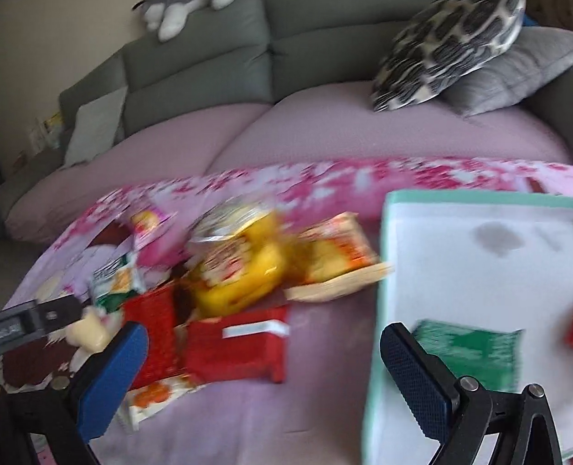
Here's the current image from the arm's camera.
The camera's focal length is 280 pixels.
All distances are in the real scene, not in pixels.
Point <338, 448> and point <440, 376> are 9.6 cm apart.
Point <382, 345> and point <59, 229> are 107.8 cm apart.
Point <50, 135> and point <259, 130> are 188.7 cm apart.
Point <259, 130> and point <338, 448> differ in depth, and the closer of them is point <338, 448>.
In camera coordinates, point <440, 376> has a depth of 6.9 cm.
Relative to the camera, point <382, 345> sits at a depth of 10.5 cm.
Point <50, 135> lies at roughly 138.9 cm from the camera.
